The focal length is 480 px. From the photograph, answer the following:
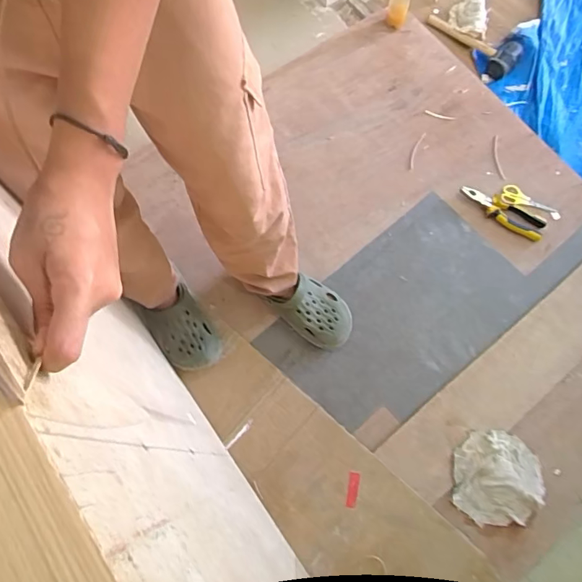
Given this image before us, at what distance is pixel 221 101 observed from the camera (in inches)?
20.98

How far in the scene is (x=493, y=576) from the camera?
86.2 centimetres

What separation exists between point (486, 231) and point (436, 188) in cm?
15.6

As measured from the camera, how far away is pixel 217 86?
519 mm

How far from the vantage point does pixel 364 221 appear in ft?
3.697

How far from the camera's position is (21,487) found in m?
0.210

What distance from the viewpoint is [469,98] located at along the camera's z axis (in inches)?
49.52

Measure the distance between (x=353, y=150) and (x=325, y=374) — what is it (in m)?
0.568

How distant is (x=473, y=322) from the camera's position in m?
1.045

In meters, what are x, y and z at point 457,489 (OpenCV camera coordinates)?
(0.317, 0.379, 0.919)

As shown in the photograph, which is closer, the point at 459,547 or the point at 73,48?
the point at 73,48

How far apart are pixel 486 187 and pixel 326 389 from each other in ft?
2.076

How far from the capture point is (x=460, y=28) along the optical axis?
142.7 cm

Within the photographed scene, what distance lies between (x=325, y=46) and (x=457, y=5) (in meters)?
0.472

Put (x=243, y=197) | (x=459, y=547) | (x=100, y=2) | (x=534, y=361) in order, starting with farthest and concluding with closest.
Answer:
1. (x=534, y=361)
2. (x=459, y=547)
3. (x=243, y=197)
4. (x=100, y=2)

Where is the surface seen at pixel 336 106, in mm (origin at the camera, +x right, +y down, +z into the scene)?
(117, -476, 1240)

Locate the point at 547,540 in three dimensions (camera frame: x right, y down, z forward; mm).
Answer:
(470, 458, 882)

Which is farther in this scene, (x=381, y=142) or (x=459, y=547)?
(x=381, y=142)

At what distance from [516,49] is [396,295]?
83.8cm

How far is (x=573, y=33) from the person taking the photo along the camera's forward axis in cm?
145.0

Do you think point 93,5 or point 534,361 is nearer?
point 93,5

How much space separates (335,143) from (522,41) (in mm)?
644

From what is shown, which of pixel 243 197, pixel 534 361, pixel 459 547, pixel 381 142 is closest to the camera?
pixel 243 197
